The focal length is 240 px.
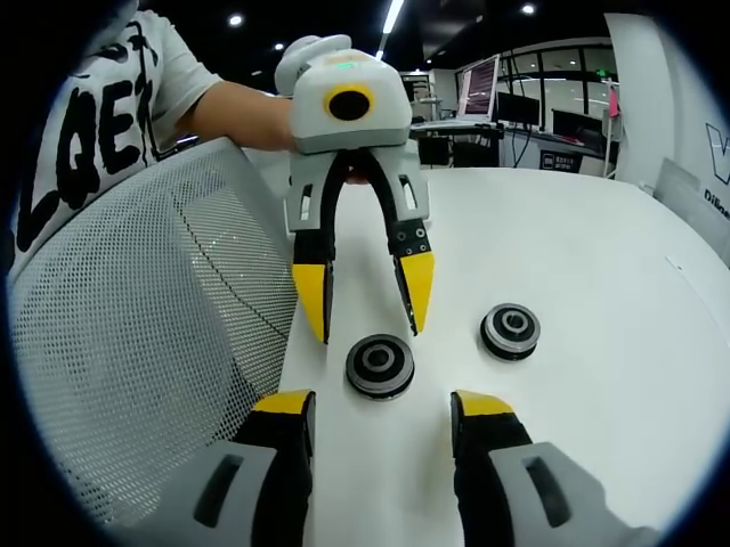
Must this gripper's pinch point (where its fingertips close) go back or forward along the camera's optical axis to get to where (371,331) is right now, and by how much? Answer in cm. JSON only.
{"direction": "forward", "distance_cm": 5.9}

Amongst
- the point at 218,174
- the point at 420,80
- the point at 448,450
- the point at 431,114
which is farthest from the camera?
the point at 420,80

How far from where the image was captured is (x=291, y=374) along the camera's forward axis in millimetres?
160

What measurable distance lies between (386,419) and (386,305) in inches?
3.87

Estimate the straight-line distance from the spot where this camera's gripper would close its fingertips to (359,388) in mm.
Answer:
15

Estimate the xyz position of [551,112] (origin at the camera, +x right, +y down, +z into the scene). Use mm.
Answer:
(2276, -2177, 1924)

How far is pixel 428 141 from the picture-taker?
2.61 m

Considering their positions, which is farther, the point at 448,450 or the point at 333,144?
the point at 333,144

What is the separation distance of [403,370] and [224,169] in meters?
0.26

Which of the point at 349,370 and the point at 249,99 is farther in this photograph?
the point at 249,99

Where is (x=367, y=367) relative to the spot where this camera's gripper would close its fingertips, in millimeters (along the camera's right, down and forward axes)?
(-9, -10, 12)

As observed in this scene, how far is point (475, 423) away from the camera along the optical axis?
0.07 meters

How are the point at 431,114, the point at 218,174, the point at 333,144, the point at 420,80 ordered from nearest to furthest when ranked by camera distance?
the point at 333,144 < the point at 218,174 < the point at 431,114 < the point at 420,80

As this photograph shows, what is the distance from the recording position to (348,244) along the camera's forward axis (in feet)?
0.97

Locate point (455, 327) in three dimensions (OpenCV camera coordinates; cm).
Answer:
(6.0, 3.6, 17.4)

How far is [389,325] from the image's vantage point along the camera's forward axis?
0.612 ft

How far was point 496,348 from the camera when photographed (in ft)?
0.46

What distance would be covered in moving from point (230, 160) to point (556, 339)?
0.36 meters

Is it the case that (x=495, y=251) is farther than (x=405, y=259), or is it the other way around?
(x=495, y=251)

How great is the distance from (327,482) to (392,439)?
0.05 m

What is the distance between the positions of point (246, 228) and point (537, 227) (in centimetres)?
36.1

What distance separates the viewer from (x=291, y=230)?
0.482 feet

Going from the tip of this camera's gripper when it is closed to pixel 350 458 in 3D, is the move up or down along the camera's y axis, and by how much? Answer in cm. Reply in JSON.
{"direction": "down", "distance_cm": 3.9}

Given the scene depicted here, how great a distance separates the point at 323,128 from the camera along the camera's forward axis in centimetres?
12.2

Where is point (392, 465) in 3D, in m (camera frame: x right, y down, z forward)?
(0.009, 0.101, 0.103)

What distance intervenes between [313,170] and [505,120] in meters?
2.44

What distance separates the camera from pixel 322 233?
0.14m
